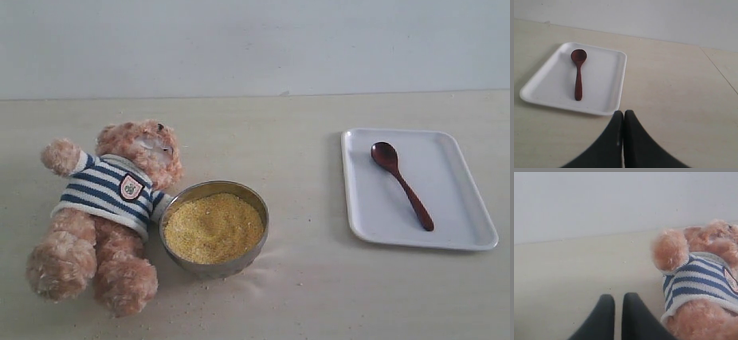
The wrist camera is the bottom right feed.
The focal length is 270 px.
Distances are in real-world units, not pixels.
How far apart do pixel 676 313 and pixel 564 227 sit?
0.503m

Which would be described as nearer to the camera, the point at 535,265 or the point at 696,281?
the point at 696,281

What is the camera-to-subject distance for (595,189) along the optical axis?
2.277 feet

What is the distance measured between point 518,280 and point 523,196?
23.7 centimetres

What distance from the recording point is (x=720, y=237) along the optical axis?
1.357ft

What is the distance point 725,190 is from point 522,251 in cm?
55.2

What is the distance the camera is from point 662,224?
753 millimetres

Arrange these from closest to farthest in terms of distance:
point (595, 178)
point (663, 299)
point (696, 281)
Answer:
point (696, 281)
point (663, 299)
point (595, 178)

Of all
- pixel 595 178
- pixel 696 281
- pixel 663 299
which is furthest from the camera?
pixel 595 178

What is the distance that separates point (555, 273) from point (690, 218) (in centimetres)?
39.1

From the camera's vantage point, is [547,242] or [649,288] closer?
[649,288]

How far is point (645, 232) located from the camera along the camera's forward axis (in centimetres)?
74.7

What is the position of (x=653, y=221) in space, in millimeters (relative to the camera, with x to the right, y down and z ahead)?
(74, -94, 747)

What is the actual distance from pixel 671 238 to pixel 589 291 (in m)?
0.241

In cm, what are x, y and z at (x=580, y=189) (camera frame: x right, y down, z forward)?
(-11.6, -16.9, 69.1)

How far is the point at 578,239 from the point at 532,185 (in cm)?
18.0

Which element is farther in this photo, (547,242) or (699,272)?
(547,242)

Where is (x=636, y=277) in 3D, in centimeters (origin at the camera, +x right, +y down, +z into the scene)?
(2.1, 4.2, 54.3)

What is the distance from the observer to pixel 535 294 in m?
0.520

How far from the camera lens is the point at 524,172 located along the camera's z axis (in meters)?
0.663

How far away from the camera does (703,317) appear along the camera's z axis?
276 millimetres

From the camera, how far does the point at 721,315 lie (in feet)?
0.898

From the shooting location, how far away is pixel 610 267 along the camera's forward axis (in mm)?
588
